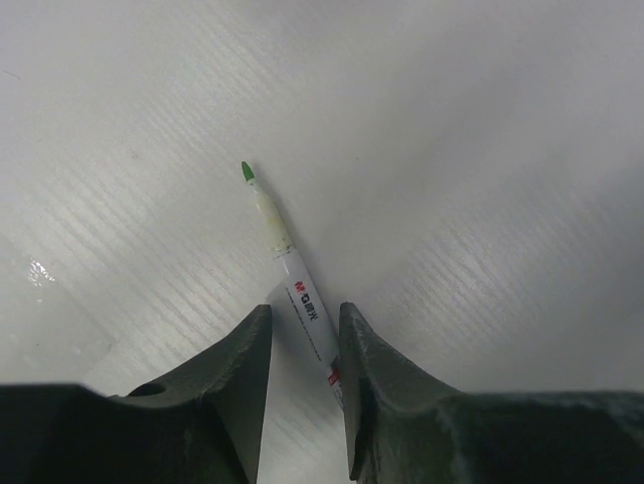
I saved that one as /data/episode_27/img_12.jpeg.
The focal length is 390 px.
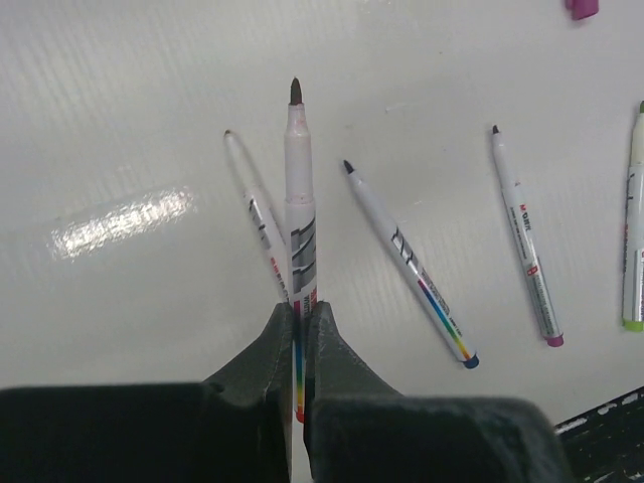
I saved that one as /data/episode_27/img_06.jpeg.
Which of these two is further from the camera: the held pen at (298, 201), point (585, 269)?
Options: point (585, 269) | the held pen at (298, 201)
point (585, 269)
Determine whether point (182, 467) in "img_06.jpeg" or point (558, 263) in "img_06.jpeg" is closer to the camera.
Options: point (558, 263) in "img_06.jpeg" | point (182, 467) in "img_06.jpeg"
point (182, 467) in "img_06.jpeg"
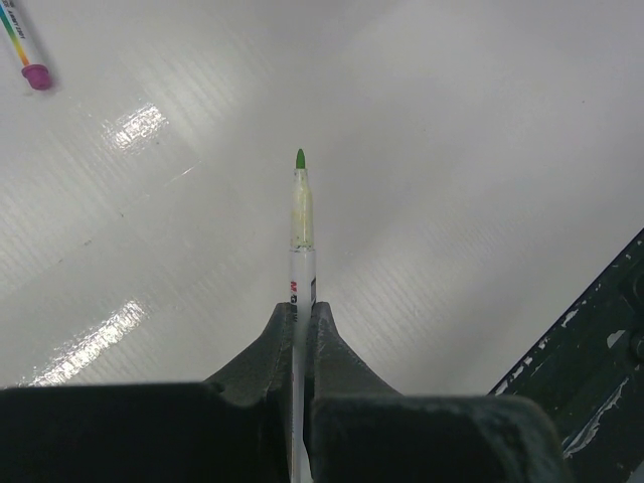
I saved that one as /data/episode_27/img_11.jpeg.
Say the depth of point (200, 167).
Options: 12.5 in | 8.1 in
8.1 in
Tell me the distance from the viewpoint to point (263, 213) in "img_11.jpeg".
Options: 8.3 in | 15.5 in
8.3 in
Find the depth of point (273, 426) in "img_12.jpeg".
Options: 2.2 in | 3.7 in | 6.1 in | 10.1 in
6.1 in
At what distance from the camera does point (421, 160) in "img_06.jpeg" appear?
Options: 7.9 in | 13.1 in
7.9 in
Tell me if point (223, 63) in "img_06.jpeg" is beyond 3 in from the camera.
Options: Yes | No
Yes
